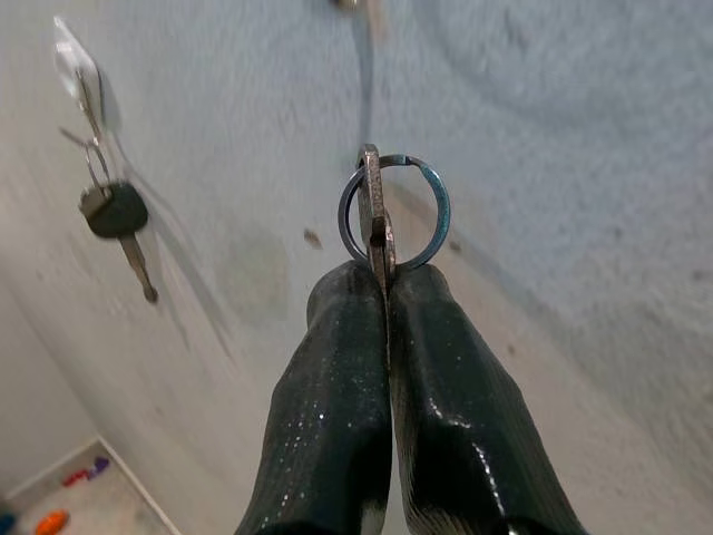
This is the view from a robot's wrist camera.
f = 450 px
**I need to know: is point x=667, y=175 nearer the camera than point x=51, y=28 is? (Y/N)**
Y

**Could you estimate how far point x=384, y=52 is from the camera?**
Roughly 0.115 meters.

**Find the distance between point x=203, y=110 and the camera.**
Point x=203, y=110 sits about 0.186 meters away.

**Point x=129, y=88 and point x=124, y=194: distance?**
Estimated: 0.070 meters.

